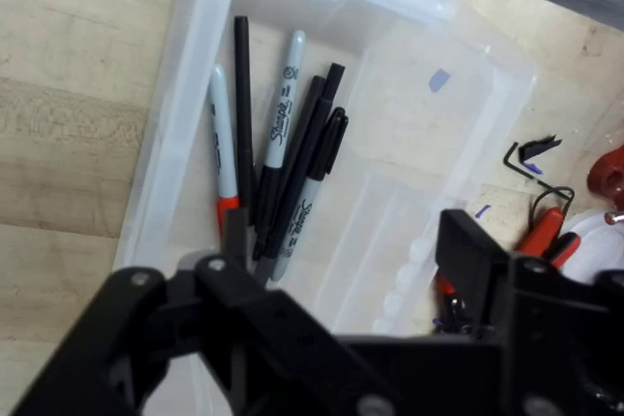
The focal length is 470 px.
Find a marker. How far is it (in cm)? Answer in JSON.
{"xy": [337, 123], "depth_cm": 30.7}
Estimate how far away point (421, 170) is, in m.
0.360
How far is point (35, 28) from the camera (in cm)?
25.6
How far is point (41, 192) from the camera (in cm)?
29.3
